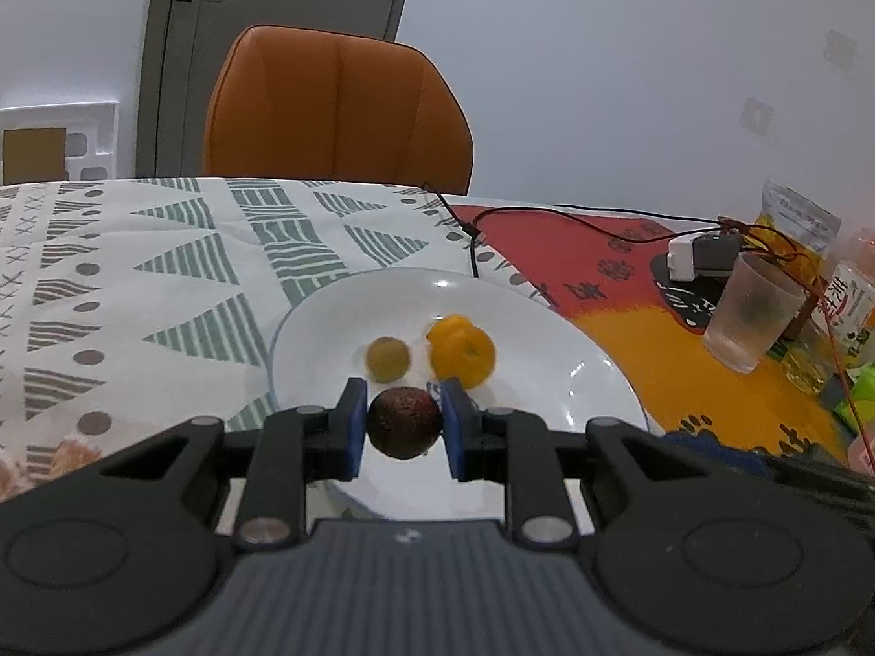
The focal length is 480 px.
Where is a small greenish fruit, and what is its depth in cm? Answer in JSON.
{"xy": [388, 359], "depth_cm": 27.2}
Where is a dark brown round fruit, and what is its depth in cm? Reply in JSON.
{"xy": [404, 420], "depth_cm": 12.6}
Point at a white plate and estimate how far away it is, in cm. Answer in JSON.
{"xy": [315, 341], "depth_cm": 25.8}
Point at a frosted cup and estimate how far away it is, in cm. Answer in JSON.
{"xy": [747, 311], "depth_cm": 38.1}
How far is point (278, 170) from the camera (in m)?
0.708
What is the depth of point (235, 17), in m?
1.379
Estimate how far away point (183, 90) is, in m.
1.433
